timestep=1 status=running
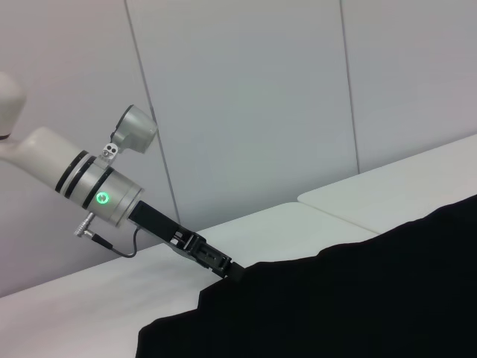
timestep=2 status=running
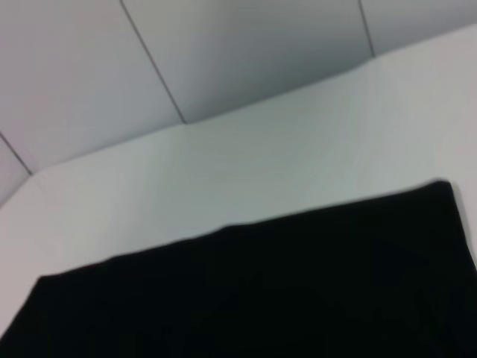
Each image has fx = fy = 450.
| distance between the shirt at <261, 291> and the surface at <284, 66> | 21.2 inches |
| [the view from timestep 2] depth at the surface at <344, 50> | 32.8 inches |
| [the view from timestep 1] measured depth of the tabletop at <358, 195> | 32.7 inches |
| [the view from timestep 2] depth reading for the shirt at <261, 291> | 17.1 inches |
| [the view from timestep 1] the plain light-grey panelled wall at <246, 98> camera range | 33.4 inches |
